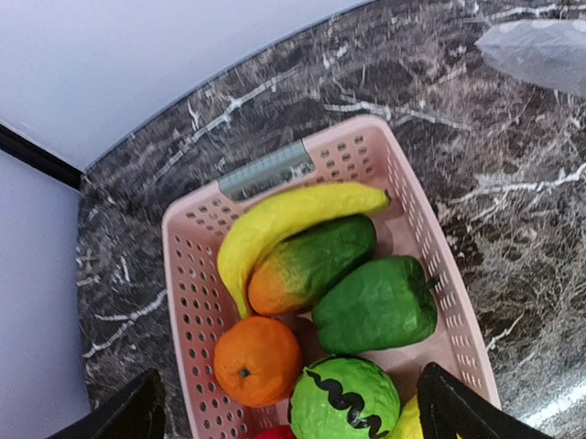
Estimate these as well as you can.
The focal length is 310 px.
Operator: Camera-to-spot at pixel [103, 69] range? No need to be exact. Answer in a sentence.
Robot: The spot at pixel [103, 69] is at a depth of 16 in.
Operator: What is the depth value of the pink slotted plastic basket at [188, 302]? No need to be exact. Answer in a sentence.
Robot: The pink slotted plastic basket at [188, 302] has a depth from the camera of 10 in.
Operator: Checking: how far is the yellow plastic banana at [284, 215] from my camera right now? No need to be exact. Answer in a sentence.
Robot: The yellow plastic banana at [284, 215] sits 10 in from the camera.
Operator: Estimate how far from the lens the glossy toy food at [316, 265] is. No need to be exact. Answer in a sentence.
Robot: The distance from the camera to the glossy toy food at [316, 265] is 9 in.
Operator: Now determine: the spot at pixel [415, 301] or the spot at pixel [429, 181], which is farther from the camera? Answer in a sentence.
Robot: Comparing the spot at pixel [415, 301] with the spot at pixel [429, 181], the object at greater depth is the spot at pixel [429, 181].
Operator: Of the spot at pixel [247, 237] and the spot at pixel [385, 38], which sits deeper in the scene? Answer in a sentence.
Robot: Between the spot at pixel [247, 237] and the spot at pixel [385, 38], the one lying at greater depth is the spot at pixel [385, 38].
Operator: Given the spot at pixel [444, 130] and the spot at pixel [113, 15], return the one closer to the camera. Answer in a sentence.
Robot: For the spot at pixel [444, 130] versus the spot at pixel [113, 15], closer to the camera is the spot at pixel [444, 130].
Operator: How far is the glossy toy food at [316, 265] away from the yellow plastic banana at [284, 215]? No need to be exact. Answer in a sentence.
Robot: Between the glossy toy food at [316, 265] and the yellow plastic banana at [284, 215], the distance is 2 in.
